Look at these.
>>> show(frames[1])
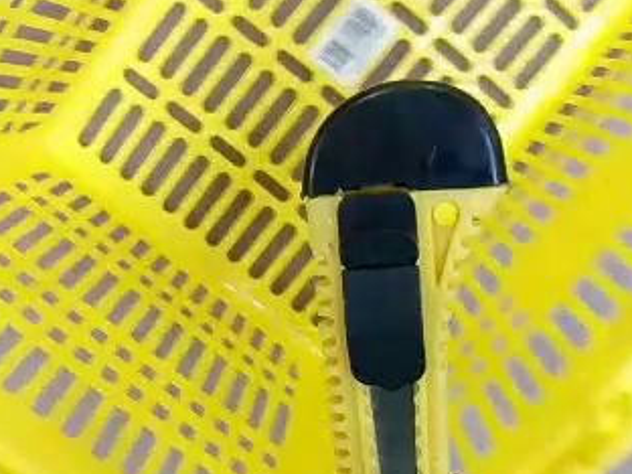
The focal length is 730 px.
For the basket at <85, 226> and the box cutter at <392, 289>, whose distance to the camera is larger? basket
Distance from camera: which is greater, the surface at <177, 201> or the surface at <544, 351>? surface at <177, 201>
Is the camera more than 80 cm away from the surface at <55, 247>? no
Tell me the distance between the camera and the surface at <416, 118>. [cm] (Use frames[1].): 11.7
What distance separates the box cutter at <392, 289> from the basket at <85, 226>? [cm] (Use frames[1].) 24.7
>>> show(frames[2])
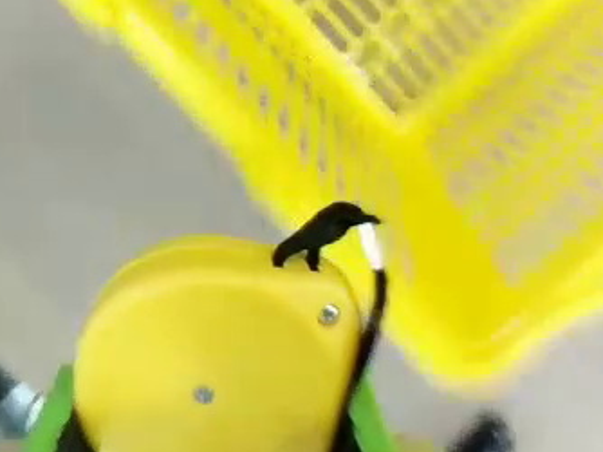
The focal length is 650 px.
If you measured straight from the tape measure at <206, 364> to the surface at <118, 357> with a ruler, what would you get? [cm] 1.6
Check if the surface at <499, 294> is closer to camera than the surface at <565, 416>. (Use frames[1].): no
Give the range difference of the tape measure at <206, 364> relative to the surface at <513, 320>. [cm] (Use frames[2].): -15.2
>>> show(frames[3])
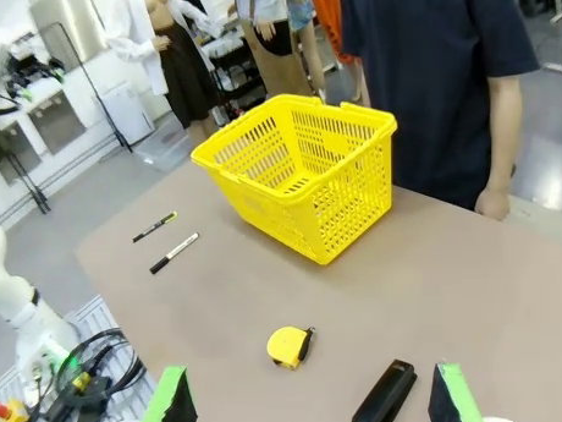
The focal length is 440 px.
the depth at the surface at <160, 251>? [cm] 99.6
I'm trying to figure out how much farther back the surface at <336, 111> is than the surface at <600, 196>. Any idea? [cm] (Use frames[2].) 6.8
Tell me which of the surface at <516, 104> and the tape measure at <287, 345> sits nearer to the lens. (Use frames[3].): tape measure at <287, 345>
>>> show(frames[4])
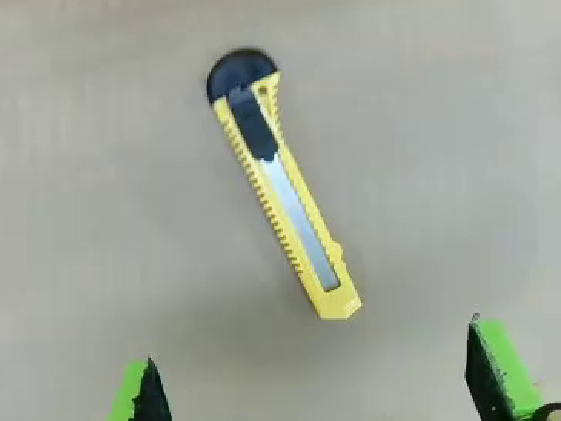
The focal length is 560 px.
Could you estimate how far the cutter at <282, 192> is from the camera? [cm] 27.6
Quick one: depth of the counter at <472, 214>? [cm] 29.2
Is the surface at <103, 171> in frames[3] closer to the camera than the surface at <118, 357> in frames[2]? no
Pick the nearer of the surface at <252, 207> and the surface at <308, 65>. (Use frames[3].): surface at <252, 207>
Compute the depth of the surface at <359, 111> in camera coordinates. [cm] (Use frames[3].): 77.7
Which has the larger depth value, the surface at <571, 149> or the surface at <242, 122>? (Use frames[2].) surface at <571, 149>
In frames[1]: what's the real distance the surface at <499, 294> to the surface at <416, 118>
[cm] 17.4
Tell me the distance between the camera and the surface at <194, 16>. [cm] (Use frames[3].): 259.7
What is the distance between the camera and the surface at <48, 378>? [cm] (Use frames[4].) 28.3
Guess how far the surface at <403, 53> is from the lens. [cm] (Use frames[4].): 28.0
